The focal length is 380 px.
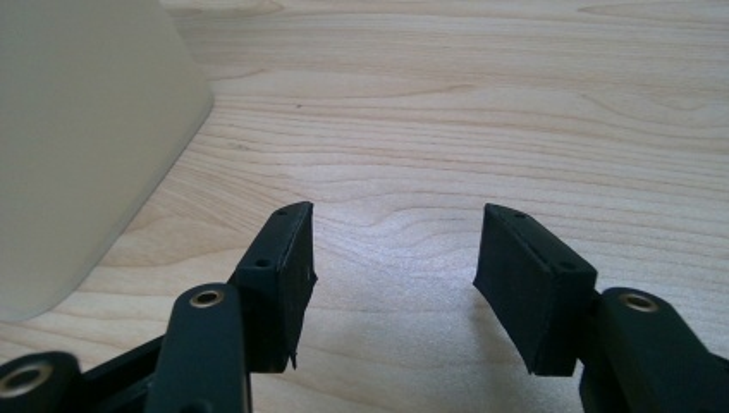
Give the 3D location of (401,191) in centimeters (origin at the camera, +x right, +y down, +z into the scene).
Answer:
(1.4, -0.5, 14.4)

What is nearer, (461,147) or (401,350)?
(401,350)

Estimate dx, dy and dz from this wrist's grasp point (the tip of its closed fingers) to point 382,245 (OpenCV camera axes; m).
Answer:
(-0.002, 0.007, 0.021)

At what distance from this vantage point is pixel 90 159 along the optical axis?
0.143m

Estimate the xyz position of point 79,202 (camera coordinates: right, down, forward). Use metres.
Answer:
(-0.110, -0.001, 0.143)

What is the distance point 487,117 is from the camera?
6.15 inches

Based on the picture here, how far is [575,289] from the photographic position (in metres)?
0.067

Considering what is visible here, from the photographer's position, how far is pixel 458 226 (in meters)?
0.132

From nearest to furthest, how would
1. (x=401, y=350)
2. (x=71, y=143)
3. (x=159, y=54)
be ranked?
(x=401, y=350) → (x=71, y=143) → (x=159, y=54)

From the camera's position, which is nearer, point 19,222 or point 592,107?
point 19,222

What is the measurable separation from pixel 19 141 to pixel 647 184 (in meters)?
0.210

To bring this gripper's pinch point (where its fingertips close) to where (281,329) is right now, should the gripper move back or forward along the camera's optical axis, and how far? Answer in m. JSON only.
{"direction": "back", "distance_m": 0.041}

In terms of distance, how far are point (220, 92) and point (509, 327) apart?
0.187m

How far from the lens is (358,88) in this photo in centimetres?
18.2

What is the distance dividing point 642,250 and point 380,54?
5.70 inches

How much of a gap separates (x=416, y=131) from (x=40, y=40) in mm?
135

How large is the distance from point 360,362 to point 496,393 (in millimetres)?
39

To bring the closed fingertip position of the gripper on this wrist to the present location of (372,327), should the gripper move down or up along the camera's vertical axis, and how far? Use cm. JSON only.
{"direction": "down", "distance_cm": 3.2}

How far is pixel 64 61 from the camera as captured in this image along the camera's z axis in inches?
5.04

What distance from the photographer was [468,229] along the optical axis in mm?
130

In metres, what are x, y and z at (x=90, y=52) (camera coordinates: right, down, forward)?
(-0.100, -0.056, 0.135)

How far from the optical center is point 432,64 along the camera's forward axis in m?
0.182

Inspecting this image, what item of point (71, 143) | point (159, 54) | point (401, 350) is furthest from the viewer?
point (159, 54)

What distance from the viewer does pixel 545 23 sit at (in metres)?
0.182

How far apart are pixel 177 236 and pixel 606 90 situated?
0.186 metres

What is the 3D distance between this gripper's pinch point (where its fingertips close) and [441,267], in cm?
2.5

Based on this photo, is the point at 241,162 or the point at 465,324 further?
the point at 241,162
